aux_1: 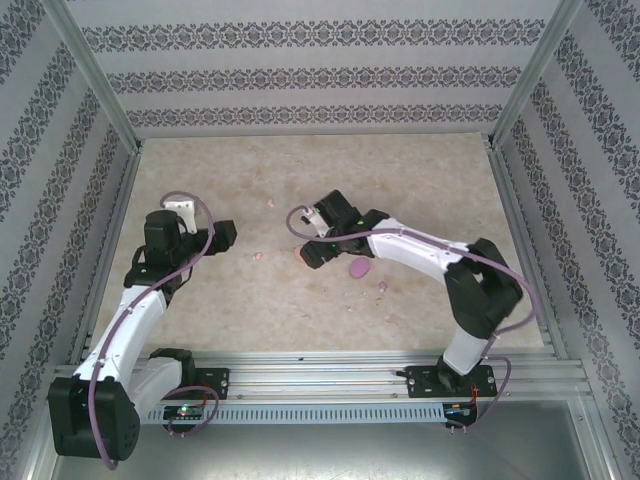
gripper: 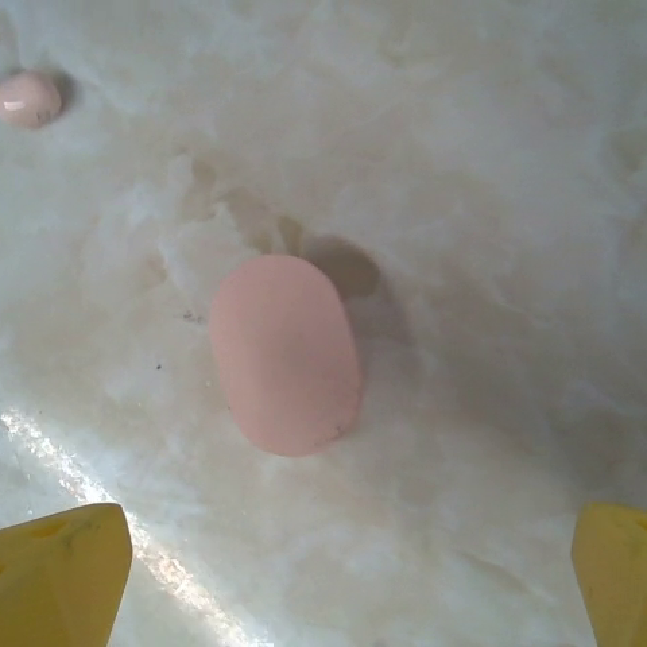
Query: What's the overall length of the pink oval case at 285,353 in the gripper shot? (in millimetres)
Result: My estimate is 67 mm.
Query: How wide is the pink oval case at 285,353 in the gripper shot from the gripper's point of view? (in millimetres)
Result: Probably around 46 mm.
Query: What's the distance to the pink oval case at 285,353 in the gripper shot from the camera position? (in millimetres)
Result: It's roughly 175 mm from the lens.
